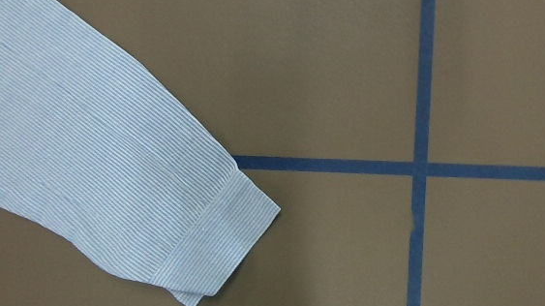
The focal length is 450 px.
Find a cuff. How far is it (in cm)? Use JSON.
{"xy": [214, 246], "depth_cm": 33.1}
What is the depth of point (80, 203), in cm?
33.9
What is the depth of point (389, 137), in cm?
32.3
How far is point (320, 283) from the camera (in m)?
0.330
